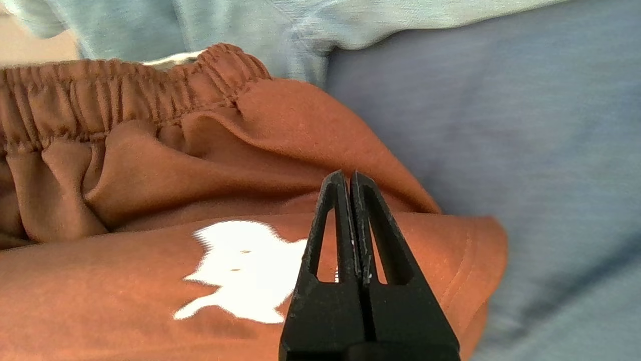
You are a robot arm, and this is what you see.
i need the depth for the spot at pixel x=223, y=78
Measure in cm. 17.7
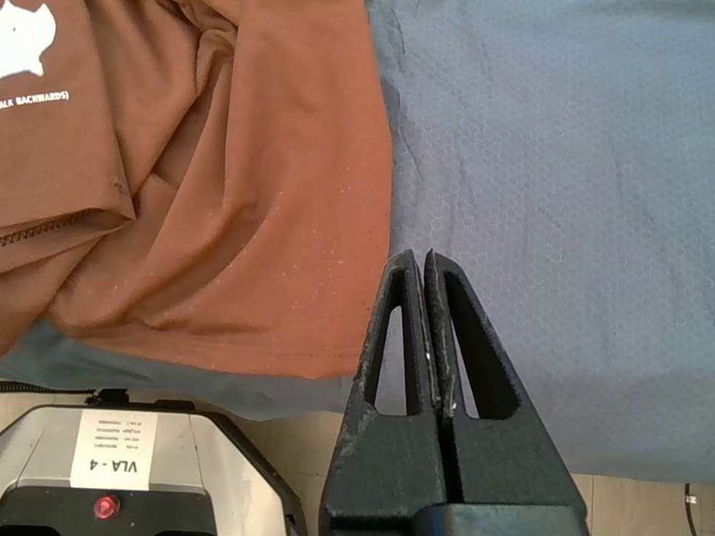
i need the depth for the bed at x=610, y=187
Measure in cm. 35.6
